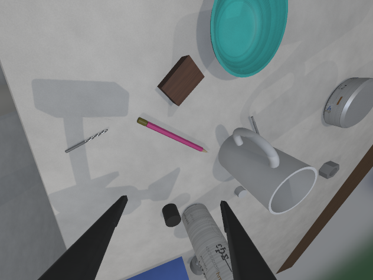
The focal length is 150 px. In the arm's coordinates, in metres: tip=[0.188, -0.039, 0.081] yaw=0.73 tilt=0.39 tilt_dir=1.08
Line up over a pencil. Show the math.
Pencil: pixel (169, 134)
Going straight down, the gripper lands at: (157, 157)
Gap right in the image ~ 0.016 m
Gap up in the image ~ 0.036 m
Image right, in the arm's axes = (cos(yaw), sin(yaw)) = (cos(0.73), sin(0.73)) = (0.745, 0.667)
Image up, in the arm's axes = (-sin(yaw), cos(yaw)) = (-0.667, 0.745)
Move = gap right * image right + gap up * image up = 0.016 * (0.745, 0.667) + 0.036 * (-0.667, 0.745) = (-0.012, 0.037) m
New position = tip + move = (0.188, -0.039) + (-0.012, 0.037) = (0.176, -0.002) m
Distance to move = sqrt((-0.012)**2 + 0.037**2) = 0.039 m
Lined up before moving (within 0.02 m)? 0.039 >= 0.02, so no
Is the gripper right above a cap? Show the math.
Cap: pixel (171, 215)
Going straight down, the gripper lands at: (157, 157)
Gap right in the image ~ 0.014 m
Gap up in the image ~ -0.094 m
Image right, in the arm's axes = (cos(yaw), sin(yaw)) = (cos(0.73), sin(0.73)) = (0.745, 0.667)
Image up, in the arm's axes = (-sin(yaw), cos(yaw)) = (-0.667, 0.745)
Move = gap right * image right + gap up * image up = 0.014 * (0.745, 0.667) + (-0.094) * (-0.667, 0.745) = (0.073, -0.061) m
New position = tip + move = (0.188, -0.039) + (0.073, -0.061) = (0.261, -0.100) m
Distance to move = sqrt(0.073**2 + (-0.061)**2) = 0.095 m
Lined up (within 0.02 m)? 0.095 >= 0.02, so no
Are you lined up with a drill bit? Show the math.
Drill bit: pixel (84, 142)
Going straight down, the gripper lands at: (157, 157)
Gap right in the image ~ -0.080 m
Gap up in the image ~ 0.032 m
Image right, in the arm's axes = (cos(yaw), sin(yaw)) = (cos(0.73), sin(0.73)) = (0.745, 0.667)
Image up, in the arm's axes = (-sin(yaw), cos(yaw)) = (-0.667, 0.745)
Move = gap right * image right + gap up * image up = -0.080 * (0.745, 0.667) + 0.032 * (-0.667, 0.745) = (-0.081, -0.030) m
New position = tip + move = (0.188, -0.039) + (-0.081, -0.030) = (0.107, -0.069) m
Distance to move = sqrt((-0.081)**2 + (-0.030)**2) = 0.086 m
Lined up (within 0.02 m)? 0.086 >= 0.02, so no
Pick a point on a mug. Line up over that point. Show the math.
Mug: pixel (265, 173)
Going straight down, the gripper lands at: (157, 157)
Gap right in the image ~ 0.105 m
Gap up in the image ~ 0.012 m (measured in the arm's xy plane; from this camera angle, the point appears below the landing spot)
Image right, in the arm's axes = (cos(yaw), sin(yaw)) = (cos(0.73), sin(0.73)) = (0.745, 0.667)
Image up, in the arm's axes = (-sin(yaw), cos(yaw)) = (-0.667, 0.745)
Move = gap right * image right + gap up * image up = 0.105 * (0.745, 0.667) + 0.012 * (-0.667, 0.745) = (0.070, 0.079) m
New position = tip + move = (0.188, -0.039) + (0.070, 0.079) = (0.258, 0.040) m
Distance to move = sqrt(0.070**2 + 0.079**2) = 0.106 m
Lined up before moving (within 0.02 m)? 0.106 >= 0.02, so no
